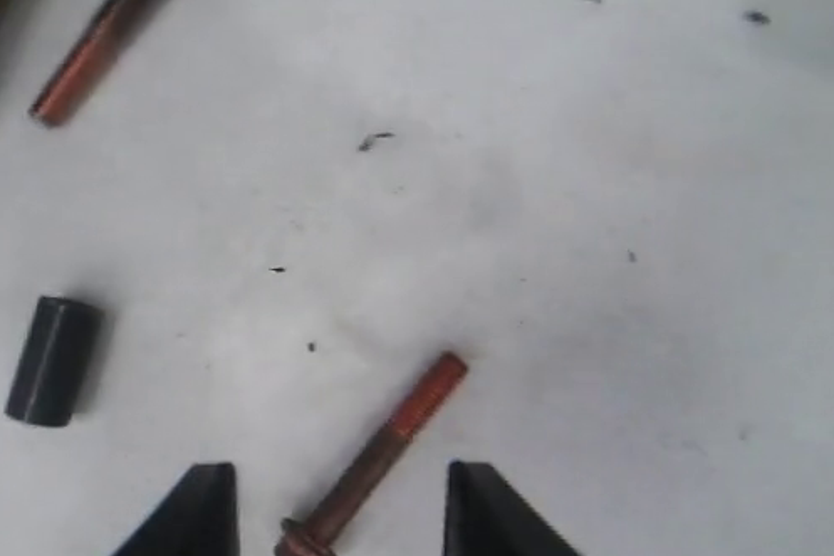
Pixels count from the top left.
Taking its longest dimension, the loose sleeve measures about thirty-four millimetres.
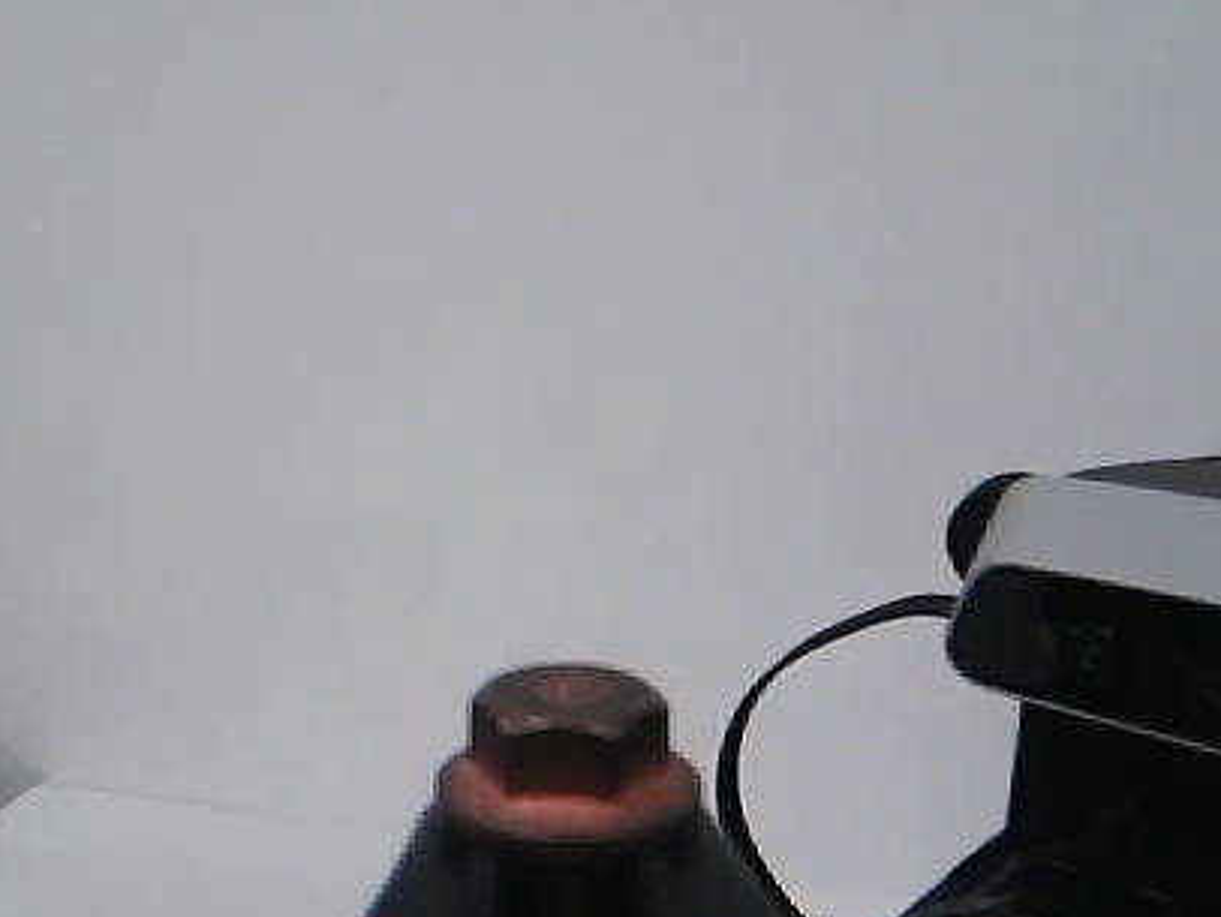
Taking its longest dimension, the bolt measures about fifteen millimetres.
